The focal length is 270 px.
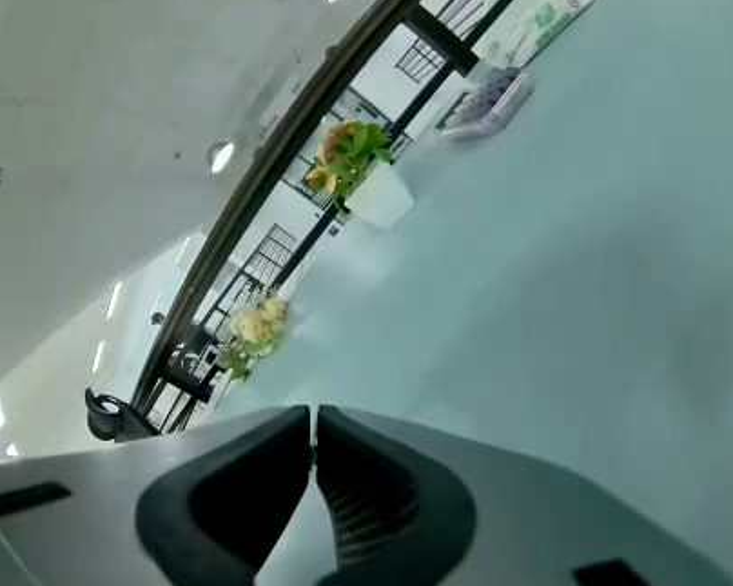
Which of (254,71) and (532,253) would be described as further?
(254,71)

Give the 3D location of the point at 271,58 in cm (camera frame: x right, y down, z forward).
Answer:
(-168.3, -455.4, 405.2)

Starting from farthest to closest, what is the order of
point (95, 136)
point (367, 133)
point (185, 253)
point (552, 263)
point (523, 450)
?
point (185, 253), point (95, 136), point (367, 133), point (552, 263), point (523, 450)

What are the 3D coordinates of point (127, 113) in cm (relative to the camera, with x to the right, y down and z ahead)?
(-283.8, -221.1, 217.0)

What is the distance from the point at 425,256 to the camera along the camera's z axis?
24.1 centimetres

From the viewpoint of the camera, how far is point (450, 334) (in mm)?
167

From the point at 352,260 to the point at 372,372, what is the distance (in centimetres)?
21.8

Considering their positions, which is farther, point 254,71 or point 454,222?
point 254,71

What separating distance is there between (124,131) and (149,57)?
0.997 metres

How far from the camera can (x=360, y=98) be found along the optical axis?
5573 mm

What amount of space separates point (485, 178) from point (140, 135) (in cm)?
441.0

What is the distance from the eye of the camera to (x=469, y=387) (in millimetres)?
136

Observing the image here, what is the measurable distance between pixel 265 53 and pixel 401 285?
5.946 metres

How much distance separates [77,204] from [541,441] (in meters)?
4.101

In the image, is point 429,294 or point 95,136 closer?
point 429,294

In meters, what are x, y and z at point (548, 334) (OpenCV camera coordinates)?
(0.083, 0.019, 0.117)

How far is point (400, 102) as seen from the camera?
5.701 m

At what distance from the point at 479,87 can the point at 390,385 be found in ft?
1.136

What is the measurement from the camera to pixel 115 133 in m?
2.173

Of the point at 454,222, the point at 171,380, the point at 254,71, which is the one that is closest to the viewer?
the point at 454,222

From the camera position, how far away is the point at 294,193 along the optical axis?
662.5 centimetres

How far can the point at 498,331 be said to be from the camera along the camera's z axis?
14.2 cm

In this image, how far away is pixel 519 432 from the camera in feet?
0.336
